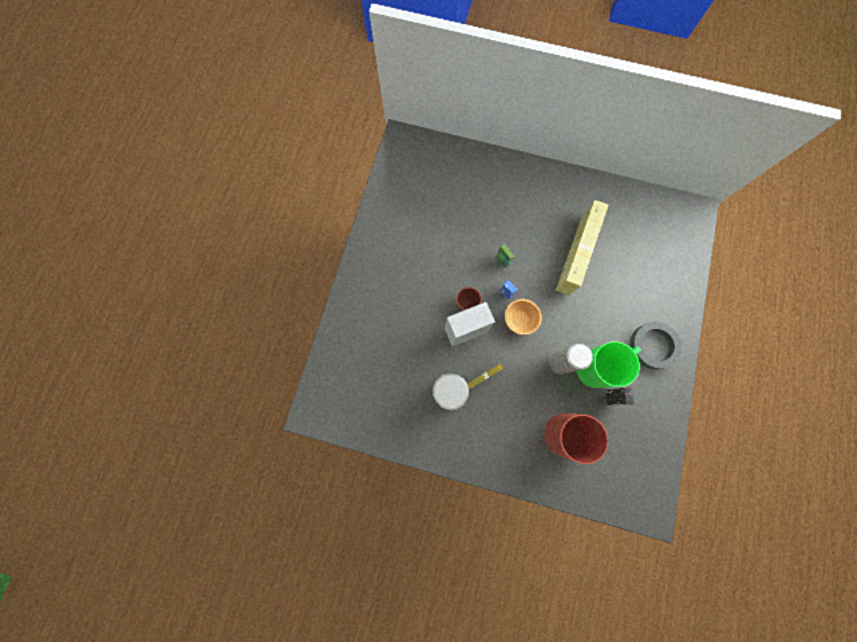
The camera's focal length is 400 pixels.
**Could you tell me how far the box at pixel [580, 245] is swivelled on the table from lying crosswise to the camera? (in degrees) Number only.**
68

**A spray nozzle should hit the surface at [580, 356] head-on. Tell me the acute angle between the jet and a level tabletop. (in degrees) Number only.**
90

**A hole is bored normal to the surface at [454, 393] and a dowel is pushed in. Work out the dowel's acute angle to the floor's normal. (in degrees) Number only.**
0

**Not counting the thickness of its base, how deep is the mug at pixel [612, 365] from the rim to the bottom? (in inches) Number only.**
4

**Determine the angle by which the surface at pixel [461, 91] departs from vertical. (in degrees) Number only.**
0

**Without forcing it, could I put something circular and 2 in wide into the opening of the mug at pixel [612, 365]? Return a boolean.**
True

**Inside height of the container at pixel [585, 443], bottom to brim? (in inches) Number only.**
4

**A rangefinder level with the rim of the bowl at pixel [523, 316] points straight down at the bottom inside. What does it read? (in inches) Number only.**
1

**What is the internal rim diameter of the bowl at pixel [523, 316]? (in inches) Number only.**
3

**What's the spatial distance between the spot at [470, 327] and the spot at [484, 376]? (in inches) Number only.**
5

